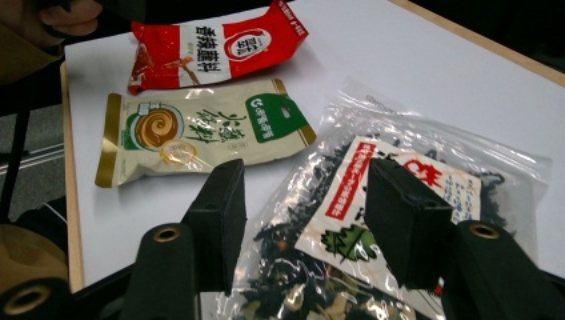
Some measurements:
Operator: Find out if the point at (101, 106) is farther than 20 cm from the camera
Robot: Yes.
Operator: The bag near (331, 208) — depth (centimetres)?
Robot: The depth is 20.0 cm.
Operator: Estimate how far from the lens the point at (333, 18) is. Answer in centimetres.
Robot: The depth is 45.4 cm.
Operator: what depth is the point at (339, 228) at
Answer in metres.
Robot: 0.186 m from the camera.
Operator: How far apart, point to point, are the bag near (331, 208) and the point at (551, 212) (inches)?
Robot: About 6.9 in apart.
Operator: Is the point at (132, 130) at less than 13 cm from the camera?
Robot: No.
